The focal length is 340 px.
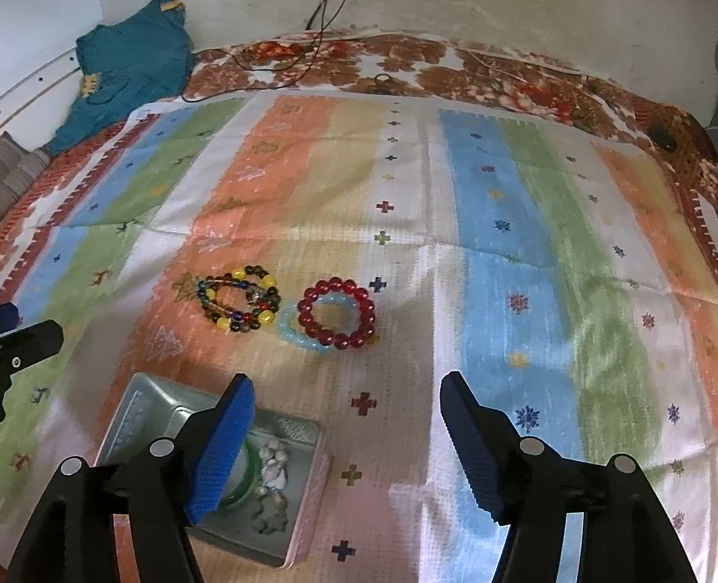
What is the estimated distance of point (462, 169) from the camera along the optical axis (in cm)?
44.1

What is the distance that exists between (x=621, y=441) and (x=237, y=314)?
1.233ft

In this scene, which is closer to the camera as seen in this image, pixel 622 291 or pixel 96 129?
pixel 622 291

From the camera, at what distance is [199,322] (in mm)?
297

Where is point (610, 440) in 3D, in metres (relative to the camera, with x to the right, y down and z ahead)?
(0.222, 0.130, 0.218)

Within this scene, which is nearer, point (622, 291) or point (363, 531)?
point (363, 531)

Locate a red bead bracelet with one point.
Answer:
(338, 317)

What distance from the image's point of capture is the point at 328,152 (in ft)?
1.515

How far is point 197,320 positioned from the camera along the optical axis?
298mm

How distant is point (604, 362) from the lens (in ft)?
0.873

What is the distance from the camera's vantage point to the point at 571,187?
43.9 centimetres

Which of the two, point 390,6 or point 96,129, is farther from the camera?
point 390,6

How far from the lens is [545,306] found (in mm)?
304

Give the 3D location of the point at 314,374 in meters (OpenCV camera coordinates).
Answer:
(-0.036, 0.068, 0.270)

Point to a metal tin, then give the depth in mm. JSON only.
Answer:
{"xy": [143, 410], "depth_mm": 198}

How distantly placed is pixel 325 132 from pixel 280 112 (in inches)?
4.88

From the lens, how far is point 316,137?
48.9 centimetres

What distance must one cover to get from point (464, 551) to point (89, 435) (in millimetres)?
318

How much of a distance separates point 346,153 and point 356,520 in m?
0.441
